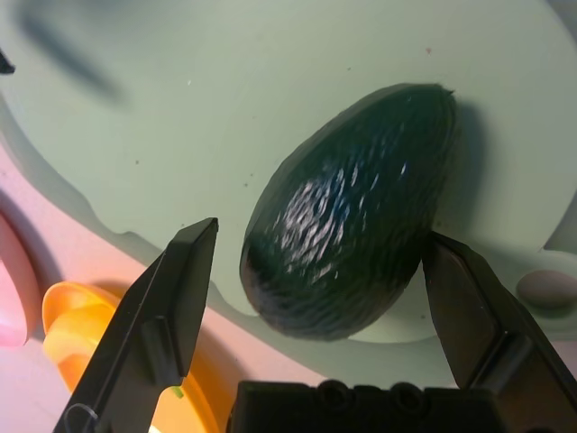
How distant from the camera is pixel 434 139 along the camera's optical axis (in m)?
0.093

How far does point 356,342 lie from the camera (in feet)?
0.559

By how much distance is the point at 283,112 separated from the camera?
139 mm

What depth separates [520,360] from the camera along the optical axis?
0.076 m

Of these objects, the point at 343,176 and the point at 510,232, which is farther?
the point at 510,232

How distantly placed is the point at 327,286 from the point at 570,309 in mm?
84

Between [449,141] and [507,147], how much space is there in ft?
0.077

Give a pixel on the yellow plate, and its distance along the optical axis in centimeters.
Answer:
(68, 326), 26.0 centimeters

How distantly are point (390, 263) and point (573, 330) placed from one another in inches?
2.80

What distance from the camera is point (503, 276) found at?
12.1 centimetres

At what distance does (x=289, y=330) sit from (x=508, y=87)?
0.095 metres

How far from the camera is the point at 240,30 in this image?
0.443 ft

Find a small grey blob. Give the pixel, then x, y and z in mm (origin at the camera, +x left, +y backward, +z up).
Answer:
[547, 289], at (-86, -116, -24)

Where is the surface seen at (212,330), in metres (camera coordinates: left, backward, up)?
(0.047, -0.224, -0.071)

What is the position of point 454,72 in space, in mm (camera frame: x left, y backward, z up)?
(-50, -104, 43)

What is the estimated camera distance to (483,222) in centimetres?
11.6

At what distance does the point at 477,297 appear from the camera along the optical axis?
8.6 centimetres

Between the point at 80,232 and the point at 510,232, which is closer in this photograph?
the point at 510,232

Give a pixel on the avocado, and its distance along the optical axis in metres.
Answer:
[347,212], 0.088 metres

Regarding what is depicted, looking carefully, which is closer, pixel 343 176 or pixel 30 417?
pixel 343 176
